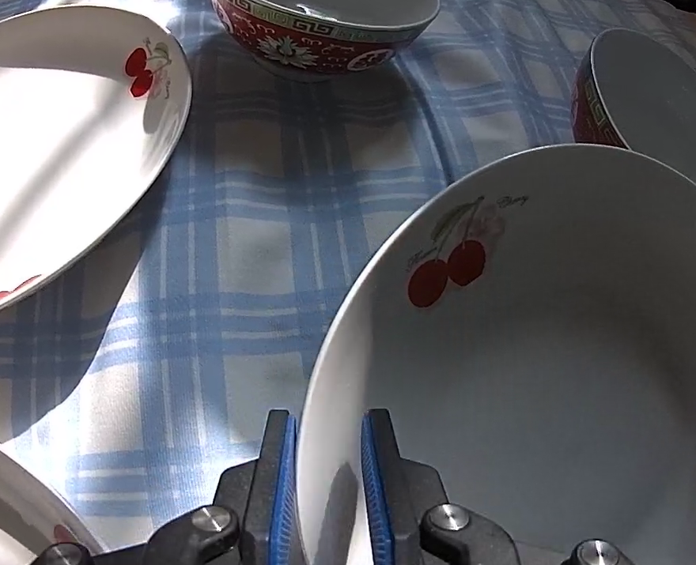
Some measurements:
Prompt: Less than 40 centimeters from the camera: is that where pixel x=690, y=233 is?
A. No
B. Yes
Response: B. Yes

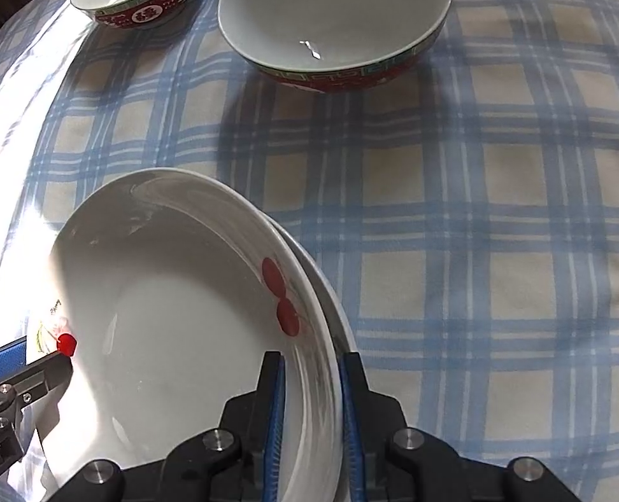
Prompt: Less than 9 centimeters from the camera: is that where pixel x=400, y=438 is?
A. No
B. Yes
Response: B. Yes

